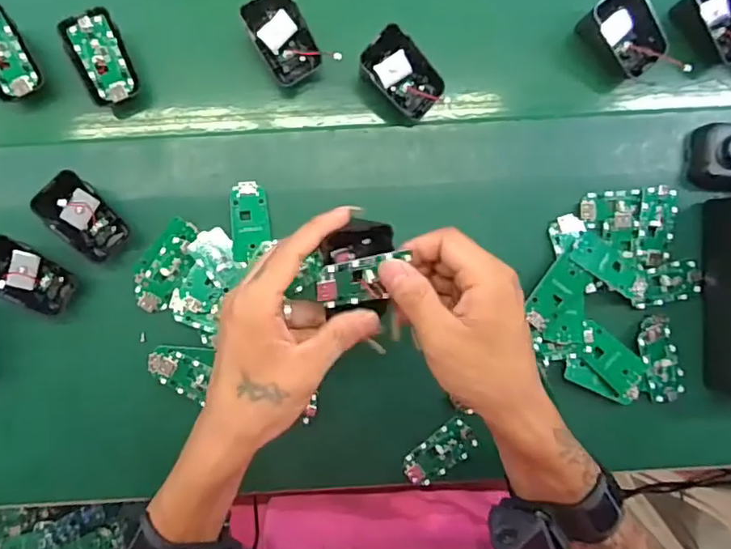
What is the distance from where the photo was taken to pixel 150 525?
1.068 ft

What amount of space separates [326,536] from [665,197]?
0.390 metres

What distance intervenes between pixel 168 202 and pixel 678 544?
1.097 metres

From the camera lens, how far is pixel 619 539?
1.205 ft

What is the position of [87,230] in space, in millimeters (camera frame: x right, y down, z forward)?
(-223, -35, 416)

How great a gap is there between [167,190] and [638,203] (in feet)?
1.255

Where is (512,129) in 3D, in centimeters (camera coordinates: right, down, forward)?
(12.0, -12.0, 46.7)

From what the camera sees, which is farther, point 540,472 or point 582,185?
point 582,185

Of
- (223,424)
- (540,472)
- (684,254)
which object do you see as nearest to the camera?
(223,424)

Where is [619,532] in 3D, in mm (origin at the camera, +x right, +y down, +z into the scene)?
(162, 167, 370)

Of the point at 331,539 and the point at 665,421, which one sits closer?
the point at 331,539

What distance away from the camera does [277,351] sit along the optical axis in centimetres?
30.6

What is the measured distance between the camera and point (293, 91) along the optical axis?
0.466m

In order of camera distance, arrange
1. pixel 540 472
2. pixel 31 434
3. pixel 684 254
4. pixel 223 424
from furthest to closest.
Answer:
1. pixel 684 254
2. pixel 31 434
3. pixel 540 472
4. pixel 223 424

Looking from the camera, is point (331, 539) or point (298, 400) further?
point (331, 539)

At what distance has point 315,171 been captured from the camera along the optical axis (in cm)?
44.5

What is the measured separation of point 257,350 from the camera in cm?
30.3

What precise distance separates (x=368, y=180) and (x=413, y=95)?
79 millimetres

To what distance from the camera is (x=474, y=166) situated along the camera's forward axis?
46.0cm

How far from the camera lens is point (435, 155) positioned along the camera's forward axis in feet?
1.498

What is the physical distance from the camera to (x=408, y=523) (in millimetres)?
469

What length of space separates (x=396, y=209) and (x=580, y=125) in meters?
0.173

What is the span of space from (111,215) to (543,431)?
0.349 metres
